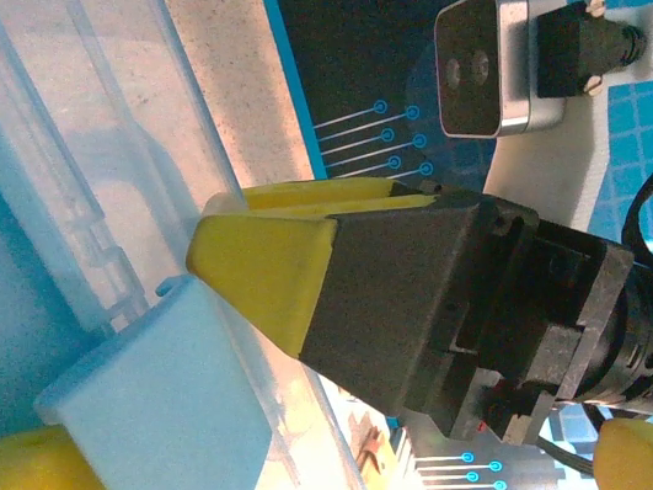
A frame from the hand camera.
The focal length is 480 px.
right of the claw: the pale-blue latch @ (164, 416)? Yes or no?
no
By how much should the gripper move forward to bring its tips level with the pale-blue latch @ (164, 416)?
0.9 centimeters in the pointing direction.
